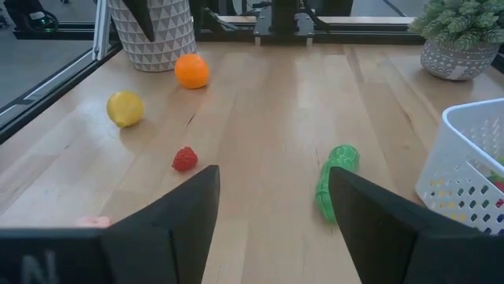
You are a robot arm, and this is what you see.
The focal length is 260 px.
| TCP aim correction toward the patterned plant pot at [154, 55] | 178 millimeters to the left and 37 millimeters up |
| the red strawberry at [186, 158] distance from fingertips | 182 millimeters |
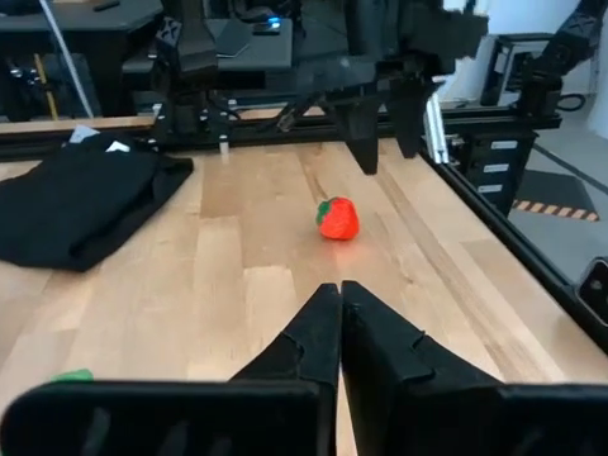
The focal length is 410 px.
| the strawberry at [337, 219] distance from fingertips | 323 millimeters |
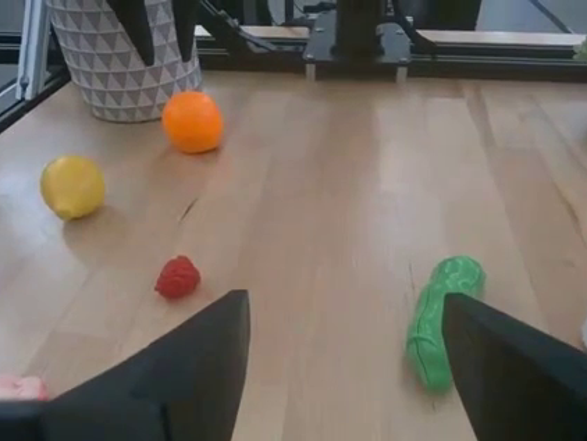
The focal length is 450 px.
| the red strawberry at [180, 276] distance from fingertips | 184 millimeters |
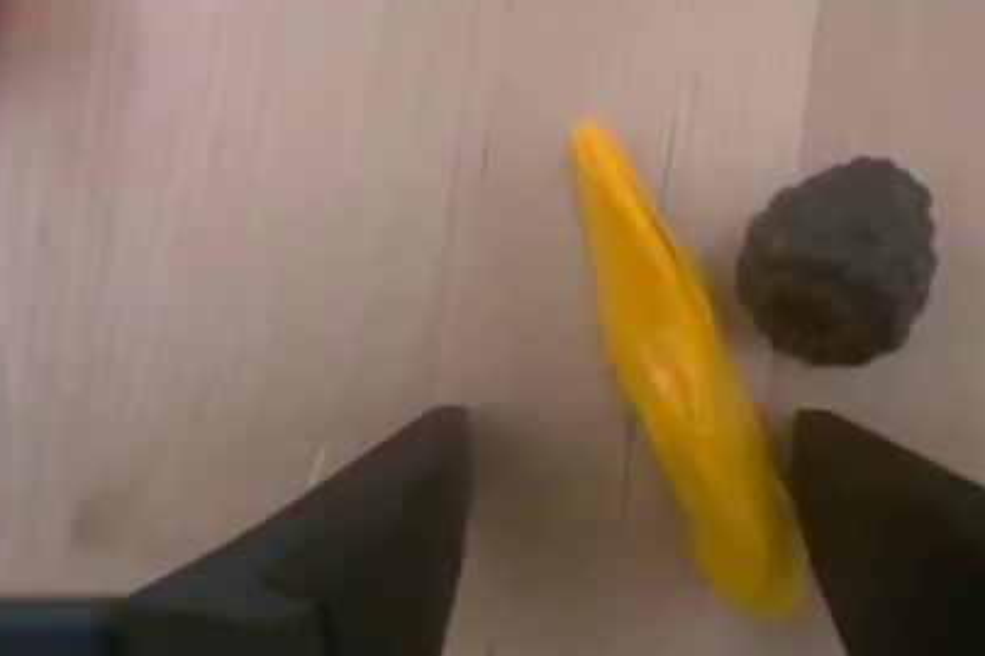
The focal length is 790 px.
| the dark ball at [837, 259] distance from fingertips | 39 millimeters |
